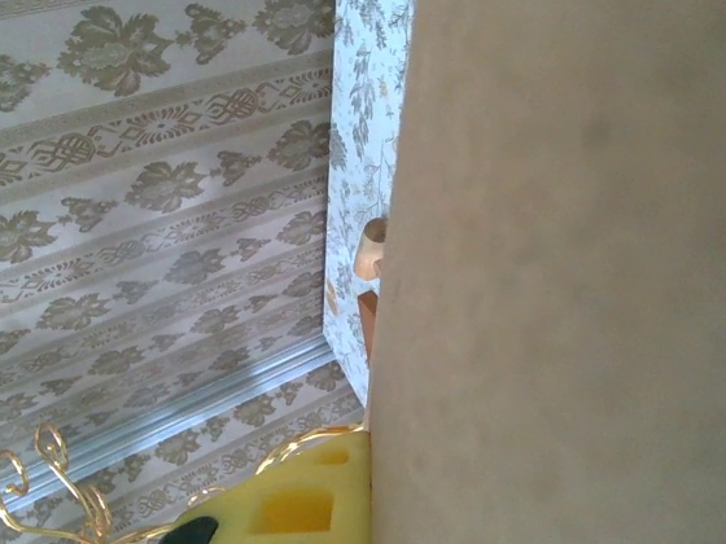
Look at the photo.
Estimate how far from the lens the spot at <153, 226> is. Reply in plain English.

Depth: 49.6 centimetres.

Of the two, the spot at <106, 83> and the spot at <69, 258>, which one is farther back? Reply in plain English.

Looks like the spot at <69, 258>.

camera to the spot at <40, 368> distance pls
Reply in plain English.

Approximately 59.4 centimetres.

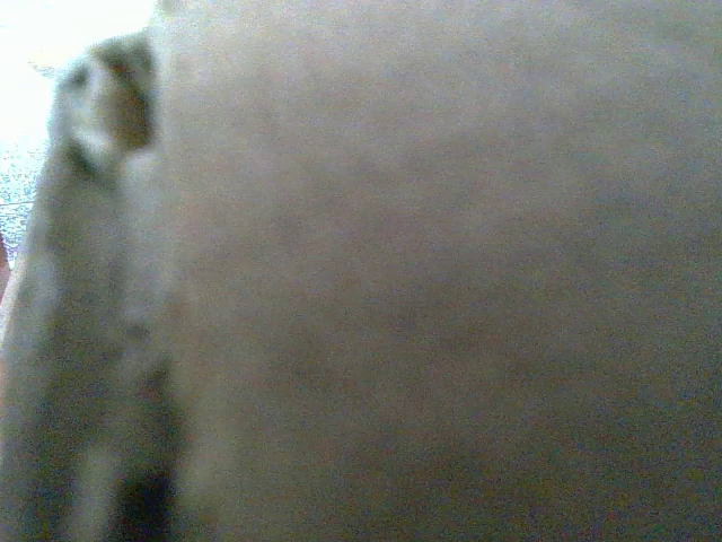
Estimate how far from the lens the spot at <19, 185> is. Reply in plain English.

Depth: 21.1 centimetres.

Of the two, the spot at <23, 204> and the spot at <557, 465>, which one is farther back? Reply in plain English.

Looks like the spot at <23, 204>.

camera to the spot at <25, 141> distance pls
Reply in plain English.

Approximately 22.2 centimetres.

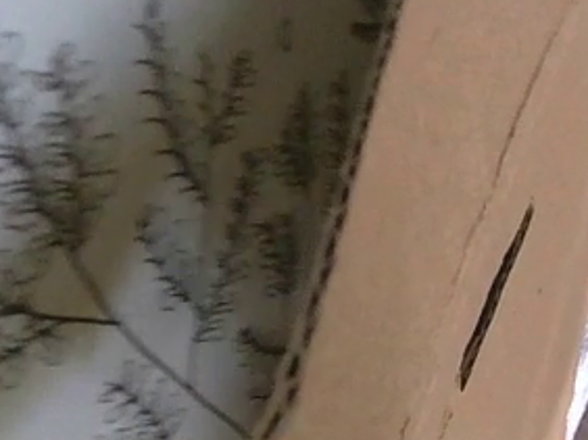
Estimate how far from the lens the spot at <126, 393> is. Reply in plain English.

Depth: 9.6 centimetres.

Of the two, the spot at <276, 115> and the spot at <101, 180>, which one is farther back? Reply in plain English.

Looks like the spot at <276, 115>.

camera to the spot at <109, 55> distance pls
Reply in plain English.

Approximately 7.8 centimetres.

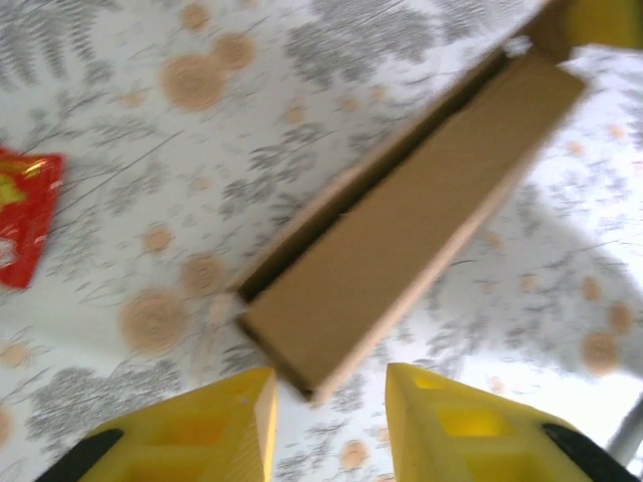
Estimate how far from the lens the spot at <398, 376> is. Reply in plain English.

Depth: 8.3 centimetres.

Of the two, the spot at <500, 97> and the spot at <559, 169>, which one is farther back? Reply in plain English.

Looks like the spot at <559, 169>.

camera to the spot at <554, 338> distance pls
Reply in plain English.

Approximately 32.6 centimetres.

